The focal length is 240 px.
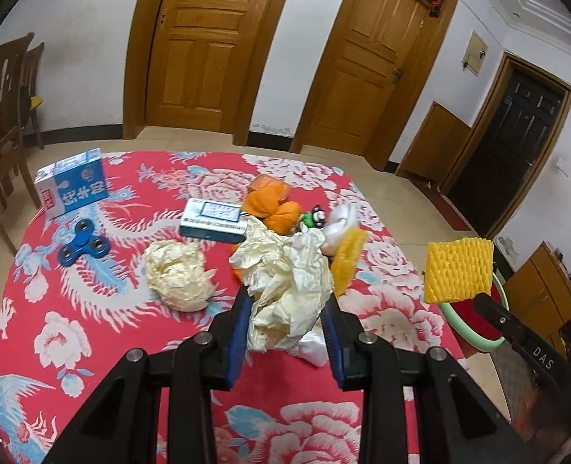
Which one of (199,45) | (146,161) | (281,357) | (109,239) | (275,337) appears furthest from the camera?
(199,45)

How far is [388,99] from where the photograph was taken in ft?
6.057

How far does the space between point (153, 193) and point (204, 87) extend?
1.660m

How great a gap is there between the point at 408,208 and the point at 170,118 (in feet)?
6.821

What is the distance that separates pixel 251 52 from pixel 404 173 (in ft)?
6.088

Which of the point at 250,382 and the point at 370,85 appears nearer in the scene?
the point at 250,382

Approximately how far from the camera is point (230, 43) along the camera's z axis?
1.286 m

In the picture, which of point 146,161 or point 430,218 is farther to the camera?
point 430,218

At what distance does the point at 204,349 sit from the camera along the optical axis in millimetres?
69

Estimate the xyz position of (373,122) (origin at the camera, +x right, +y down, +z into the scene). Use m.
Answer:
(0.842, -1.056, 2.011)

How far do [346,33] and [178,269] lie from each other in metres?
2.036

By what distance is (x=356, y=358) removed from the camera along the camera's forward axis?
0.225 ft

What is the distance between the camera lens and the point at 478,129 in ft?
5.781

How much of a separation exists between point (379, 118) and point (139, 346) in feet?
7.930

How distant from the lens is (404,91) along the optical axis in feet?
5.463

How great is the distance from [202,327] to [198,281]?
4.4cm

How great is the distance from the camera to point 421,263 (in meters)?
1.270

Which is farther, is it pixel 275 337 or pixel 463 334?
pixel 463 334

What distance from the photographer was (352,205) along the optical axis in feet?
0.832

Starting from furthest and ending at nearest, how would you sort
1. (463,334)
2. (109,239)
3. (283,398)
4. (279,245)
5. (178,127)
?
(178,127)
(463,334)
(109,239)
(283,398)
(279,245)

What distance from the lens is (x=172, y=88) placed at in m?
1.455

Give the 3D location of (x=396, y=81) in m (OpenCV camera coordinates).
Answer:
(1.020, -1.388, 1.695)

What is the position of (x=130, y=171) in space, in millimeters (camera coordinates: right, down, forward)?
(-255, -99, 320)
